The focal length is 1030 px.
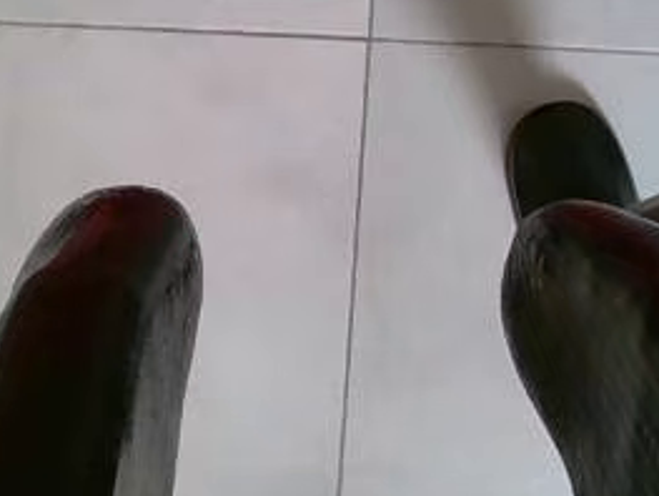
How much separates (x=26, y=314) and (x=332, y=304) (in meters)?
0.595

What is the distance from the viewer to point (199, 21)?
2.134ft

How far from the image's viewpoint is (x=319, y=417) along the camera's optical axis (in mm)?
680

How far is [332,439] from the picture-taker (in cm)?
68.1

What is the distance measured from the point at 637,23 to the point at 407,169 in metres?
0.165

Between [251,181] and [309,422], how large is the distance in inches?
6.47

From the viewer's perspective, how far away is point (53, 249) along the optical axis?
8.5 cm

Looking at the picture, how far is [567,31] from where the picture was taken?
2.027ft

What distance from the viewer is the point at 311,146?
2.139ft

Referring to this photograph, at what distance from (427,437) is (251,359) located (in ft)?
0.411

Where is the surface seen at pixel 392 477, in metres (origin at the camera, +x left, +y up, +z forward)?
(-0.041, -0.149, 0.679)

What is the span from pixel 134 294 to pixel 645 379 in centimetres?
3.8

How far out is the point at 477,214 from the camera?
642 millimetres

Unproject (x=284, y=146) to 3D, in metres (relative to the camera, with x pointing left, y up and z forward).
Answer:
(0.029, 0.067, 0.655)

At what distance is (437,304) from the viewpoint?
655 millimetres

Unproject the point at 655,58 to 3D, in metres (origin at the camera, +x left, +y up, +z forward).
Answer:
(-0.197, 0.116, 0.613)

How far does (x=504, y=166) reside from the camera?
63.5 cm

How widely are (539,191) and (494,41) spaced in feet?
0.325
